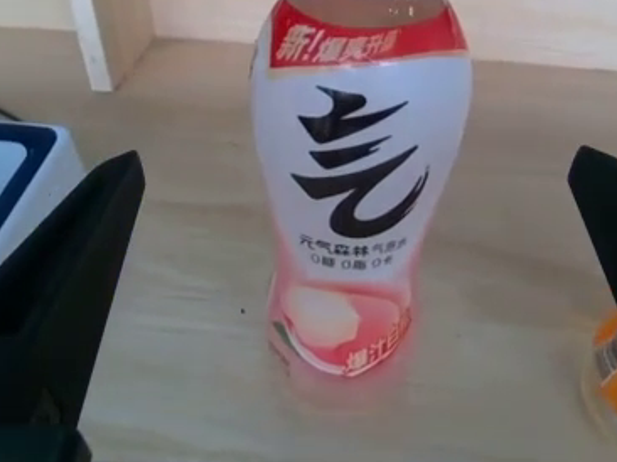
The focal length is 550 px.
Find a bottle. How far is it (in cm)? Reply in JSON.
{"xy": [361, 66], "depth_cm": 13.6}
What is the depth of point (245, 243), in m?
0.314
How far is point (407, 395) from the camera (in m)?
0.246
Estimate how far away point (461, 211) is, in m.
0.338
